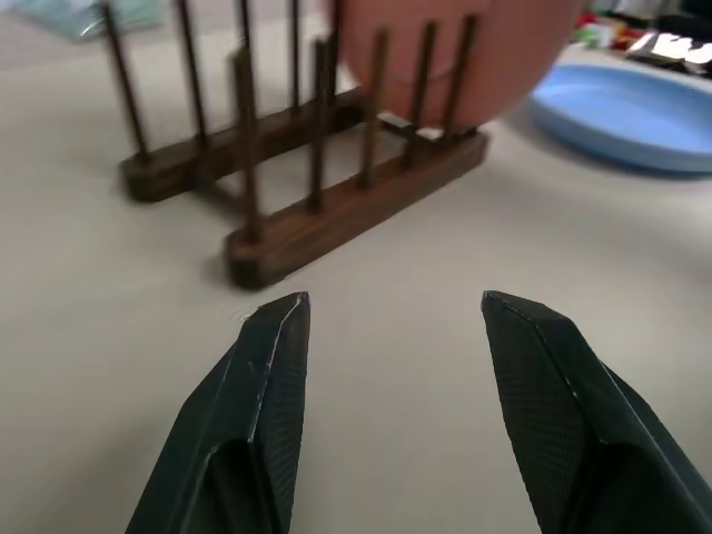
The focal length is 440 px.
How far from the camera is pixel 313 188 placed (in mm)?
211

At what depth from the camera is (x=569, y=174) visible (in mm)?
321

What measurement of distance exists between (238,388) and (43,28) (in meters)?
0.590

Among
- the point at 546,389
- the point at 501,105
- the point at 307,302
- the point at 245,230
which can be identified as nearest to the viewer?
the point at 546,389

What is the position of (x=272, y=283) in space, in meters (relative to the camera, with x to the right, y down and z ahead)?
(-0.040, 0.007, 0.206)

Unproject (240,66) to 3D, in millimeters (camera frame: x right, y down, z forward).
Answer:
(-41, -72, 154)

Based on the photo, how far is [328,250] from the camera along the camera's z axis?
0.229 meters

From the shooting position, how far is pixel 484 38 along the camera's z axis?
0.781ft

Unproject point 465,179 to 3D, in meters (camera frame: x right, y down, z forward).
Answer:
(0.074, -0.061, 0.303)

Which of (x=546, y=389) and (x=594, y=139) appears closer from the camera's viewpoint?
(x=546, y=389)

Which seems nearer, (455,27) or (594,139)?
(455,27)

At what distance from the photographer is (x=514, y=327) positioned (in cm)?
8.6

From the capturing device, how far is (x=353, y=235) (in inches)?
9.43

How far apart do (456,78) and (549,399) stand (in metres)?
0.228

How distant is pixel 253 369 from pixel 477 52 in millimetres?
238

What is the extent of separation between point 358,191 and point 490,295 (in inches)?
5.91

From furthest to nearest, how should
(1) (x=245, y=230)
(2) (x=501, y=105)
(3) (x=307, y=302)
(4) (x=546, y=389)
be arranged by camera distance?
(2) (x=501, y=105) > (1) (x=245, y=230) > (3) (x=307, y=302) > (4) (x=546, y=389)

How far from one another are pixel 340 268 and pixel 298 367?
13.8 centimetres

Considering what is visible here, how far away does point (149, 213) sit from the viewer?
0.241 meters

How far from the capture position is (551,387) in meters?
0.070

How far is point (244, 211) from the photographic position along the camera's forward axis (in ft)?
0.620

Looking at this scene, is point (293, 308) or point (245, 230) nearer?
point (293, 308)
